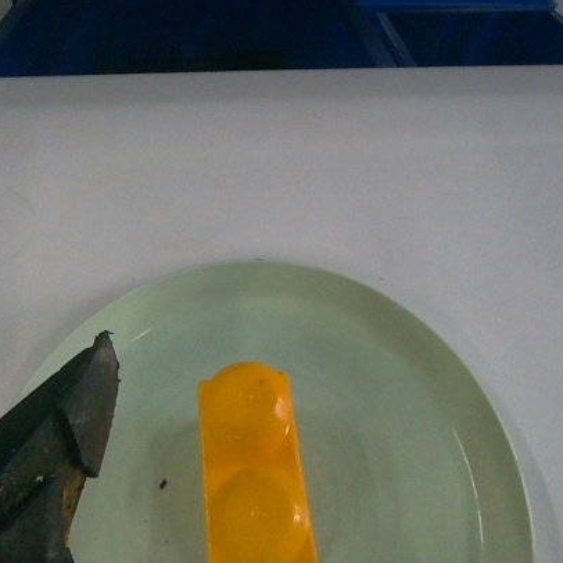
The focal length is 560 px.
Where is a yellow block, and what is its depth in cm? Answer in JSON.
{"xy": [254, 466], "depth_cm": 15.5}
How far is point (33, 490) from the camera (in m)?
0.076
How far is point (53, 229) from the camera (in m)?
0.273
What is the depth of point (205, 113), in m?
0.337
